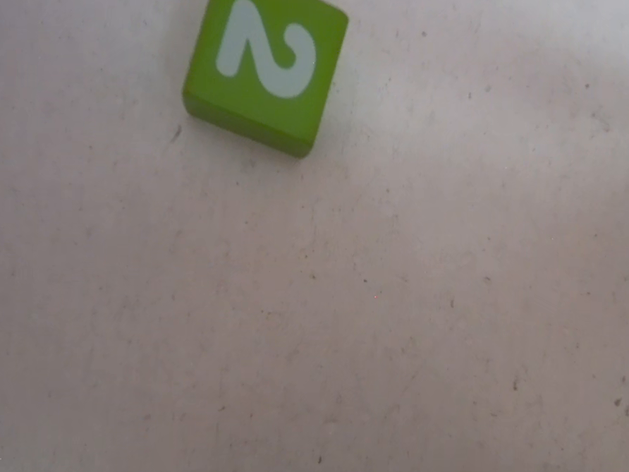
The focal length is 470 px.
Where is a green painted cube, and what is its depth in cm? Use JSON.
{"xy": [257, 92], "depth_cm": 10.2}
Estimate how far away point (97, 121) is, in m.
0.107
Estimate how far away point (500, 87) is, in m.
0.134
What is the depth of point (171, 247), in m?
0.112
